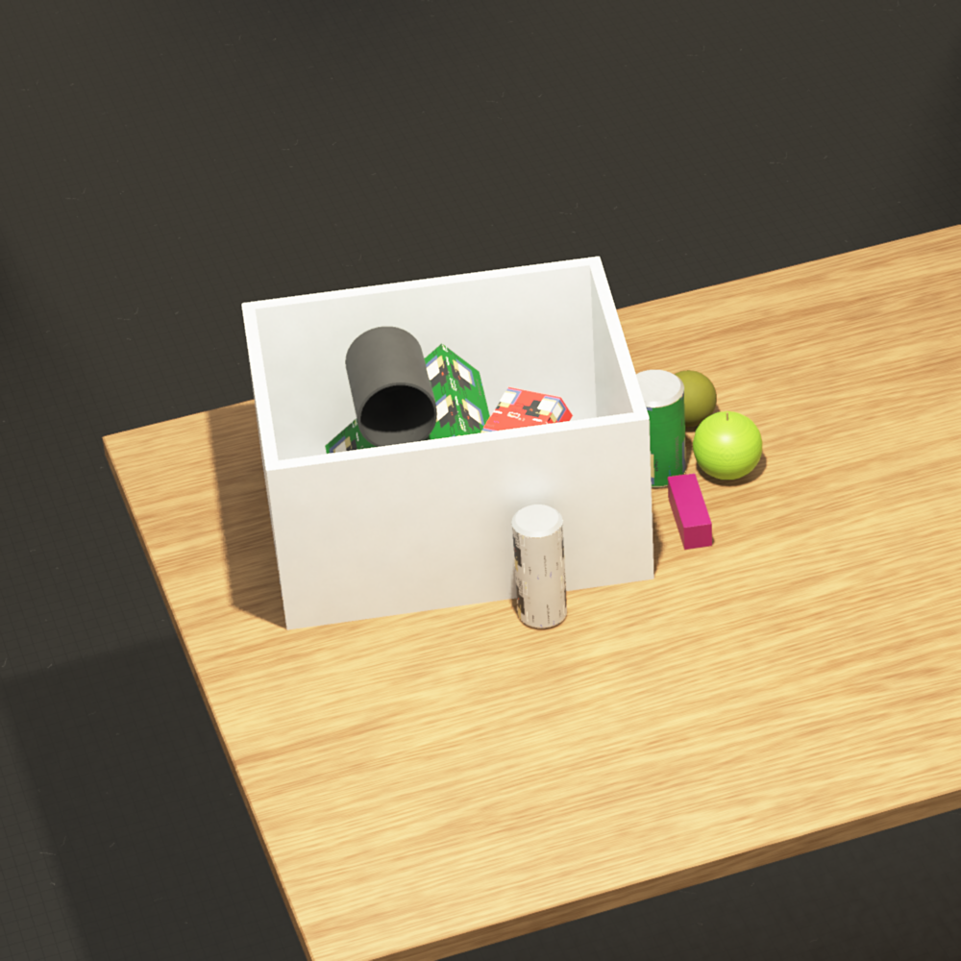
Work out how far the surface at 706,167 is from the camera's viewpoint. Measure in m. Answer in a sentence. The z-distance from the camera to the surface at 706,167 is 5.15 m.
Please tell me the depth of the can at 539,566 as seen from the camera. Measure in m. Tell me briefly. The can at 539,566 is at a depth of 3.32 m.
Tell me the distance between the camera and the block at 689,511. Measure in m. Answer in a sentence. The block at 689,511 has a depth from the camera of 3.47 m.
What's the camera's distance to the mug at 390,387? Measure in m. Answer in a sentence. From the viewpoint of this photo, the mug at 390,387 is 3.44 m away.
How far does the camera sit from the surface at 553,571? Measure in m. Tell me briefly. The surface at 553,571 is at a depth of 3.33 m.
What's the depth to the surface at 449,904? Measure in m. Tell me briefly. The depth of the surface at 449,904 is 3.08 m.
